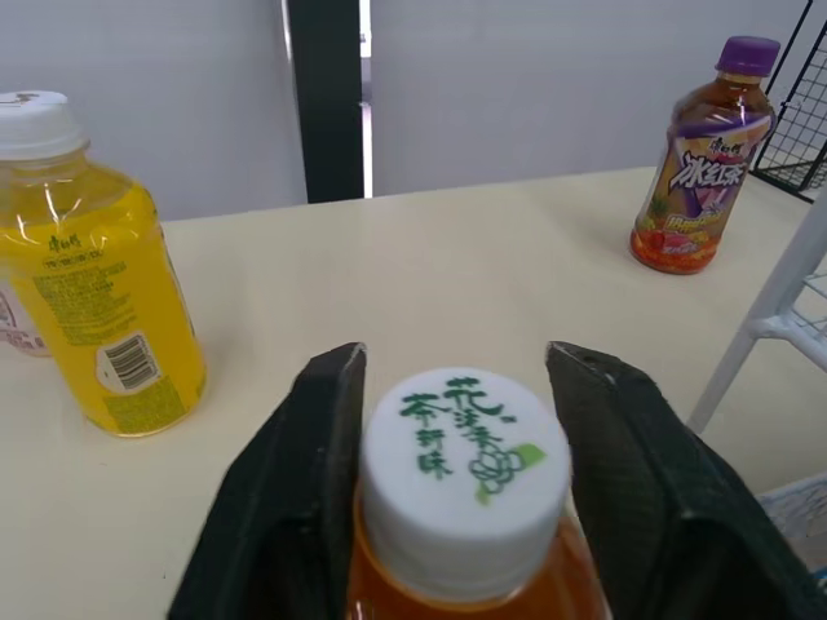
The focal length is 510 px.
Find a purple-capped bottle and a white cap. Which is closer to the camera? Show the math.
Purple-capped bottle: pixel (721, 122), depth ≈ 31.2 cm
White cap: pixel (467, 470), depth ≈ 6.6 cm
Depths: 6.6 < 31.2
Closer: white cap
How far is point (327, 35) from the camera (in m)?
0.52
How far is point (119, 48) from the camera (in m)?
0.48
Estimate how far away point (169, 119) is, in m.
0.54
